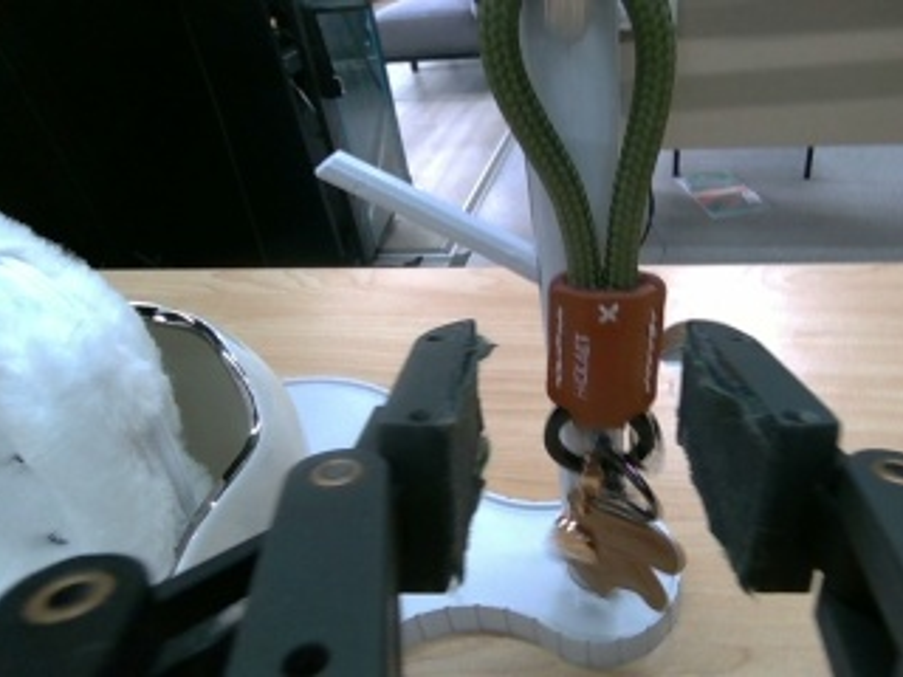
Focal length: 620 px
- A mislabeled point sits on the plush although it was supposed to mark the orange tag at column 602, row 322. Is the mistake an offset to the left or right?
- left
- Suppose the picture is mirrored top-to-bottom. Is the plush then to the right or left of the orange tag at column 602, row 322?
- left
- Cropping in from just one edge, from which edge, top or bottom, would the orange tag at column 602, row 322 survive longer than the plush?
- bottom
